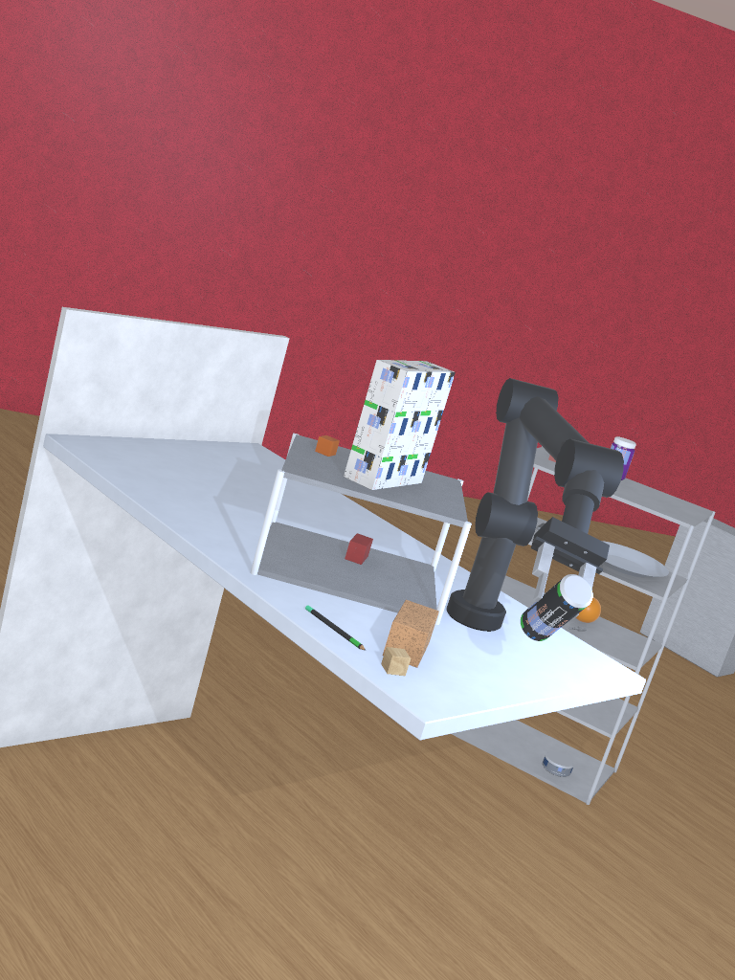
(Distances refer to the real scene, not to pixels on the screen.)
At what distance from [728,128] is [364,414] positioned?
4.366 meters

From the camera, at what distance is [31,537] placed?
8.096 ft

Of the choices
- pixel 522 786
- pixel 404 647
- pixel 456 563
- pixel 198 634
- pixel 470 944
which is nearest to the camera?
pixel 404 647

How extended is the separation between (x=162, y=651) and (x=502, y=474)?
1.209m

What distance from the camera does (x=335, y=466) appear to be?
6.693 ft

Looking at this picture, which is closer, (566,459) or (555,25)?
(566,459)

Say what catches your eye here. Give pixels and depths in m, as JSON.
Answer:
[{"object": "block", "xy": [395, 661], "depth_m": 1.729}]

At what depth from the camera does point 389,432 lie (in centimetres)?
193.3

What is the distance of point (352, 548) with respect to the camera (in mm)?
2128

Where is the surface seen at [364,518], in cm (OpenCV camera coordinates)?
(-0.7, 6.0, 244.7)

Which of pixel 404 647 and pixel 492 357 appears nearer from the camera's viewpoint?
pixel 404 647

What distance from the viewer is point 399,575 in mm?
2134

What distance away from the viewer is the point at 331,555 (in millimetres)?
2136

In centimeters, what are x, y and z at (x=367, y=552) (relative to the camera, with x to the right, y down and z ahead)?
(0.1, 11.8, 216.5)

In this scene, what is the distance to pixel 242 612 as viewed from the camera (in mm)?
3737

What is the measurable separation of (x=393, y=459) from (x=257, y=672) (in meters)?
1.540

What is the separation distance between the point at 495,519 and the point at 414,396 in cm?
25.0

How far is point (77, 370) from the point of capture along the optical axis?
2385 mm
